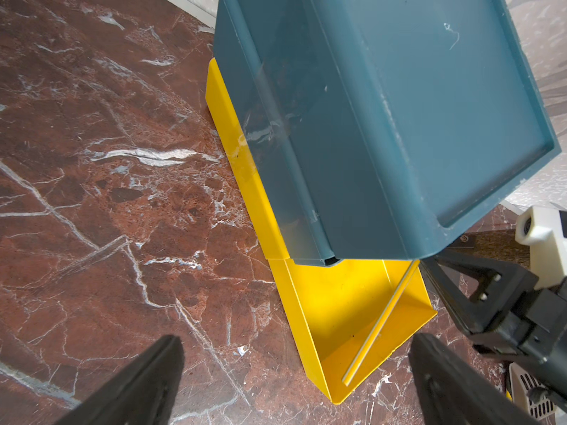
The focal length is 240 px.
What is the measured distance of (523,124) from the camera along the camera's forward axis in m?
0.16

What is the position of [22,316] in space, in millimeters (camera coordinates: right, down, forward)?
(-224, 84, 217)

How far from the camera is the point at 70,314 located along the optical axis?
0.749 feet

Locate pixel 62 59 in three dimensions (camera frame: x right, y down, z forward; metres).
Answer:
(-0.229, -0.149, 0.258)

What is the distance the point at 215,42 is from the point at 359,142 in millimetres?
182

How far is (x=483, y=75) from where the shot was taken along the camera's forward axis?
0.490 ft

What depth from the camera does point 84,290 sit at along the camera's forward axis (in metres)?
0.23

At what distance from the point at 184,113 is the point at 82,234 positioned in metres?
0.16

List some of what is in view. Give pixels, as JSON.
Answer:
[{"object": "yellow pencil", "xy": [381, 320]}]

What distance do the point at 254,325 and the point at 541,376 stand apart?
0.26m

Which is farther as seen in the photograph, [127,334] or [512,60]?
[127,334]

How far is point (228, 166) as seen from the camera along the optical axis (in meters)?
0.31

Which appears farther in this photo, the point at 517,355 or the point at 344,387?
the point at 344,387

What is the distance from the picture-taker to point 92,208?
24.7 centimetres

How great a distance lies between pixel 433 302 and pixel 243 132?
413 mm

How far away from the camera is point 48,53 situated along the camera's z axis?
25.5 centimetres

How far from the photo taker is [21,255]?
0.22 meters
